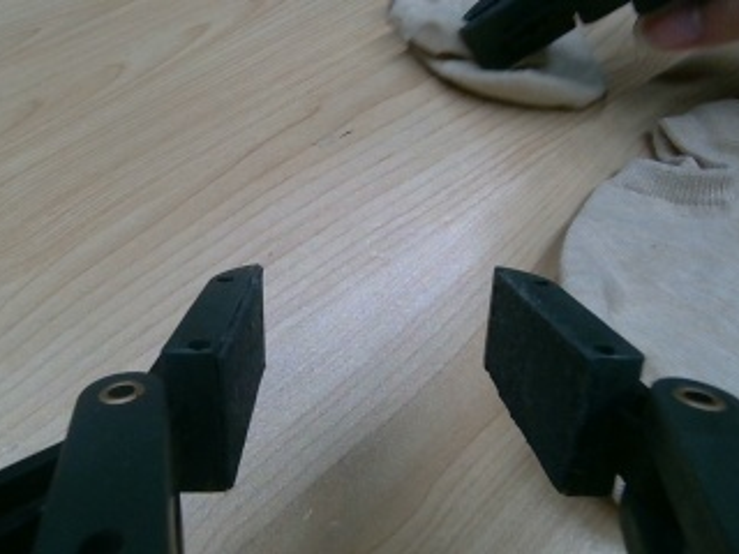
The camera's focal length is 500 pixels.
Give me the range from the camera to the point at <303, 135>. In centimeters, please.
around 20.9 centimeters
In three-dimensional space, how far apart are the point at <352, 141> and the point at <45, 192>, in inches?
around 4.9 inches
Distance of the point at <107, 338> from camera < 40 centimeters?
yes
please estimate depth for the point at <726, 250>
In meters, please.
around 0.179 meters
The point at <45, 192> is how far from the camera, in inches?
around 7.4 inches
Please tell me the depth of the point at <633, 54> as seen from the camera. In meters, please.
around 0.243 meters
